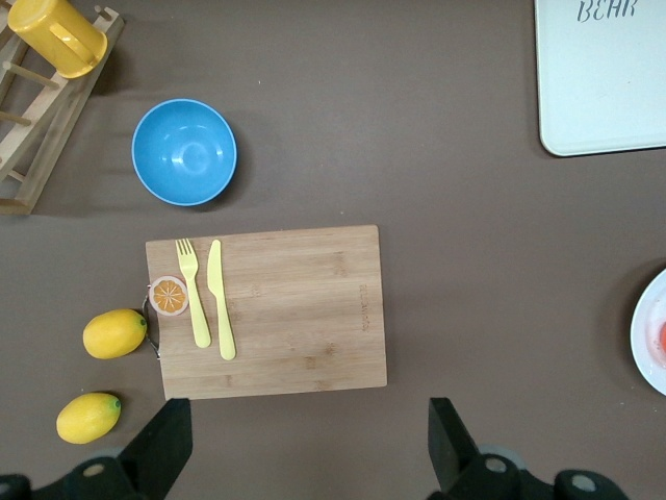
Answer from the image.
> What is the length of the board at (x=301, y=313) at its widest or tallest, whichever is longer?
34.0 cm.
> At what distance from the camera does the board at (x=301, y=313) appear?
57.8 cm.
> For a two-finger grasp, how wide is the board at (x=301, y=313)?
23.9 cm.
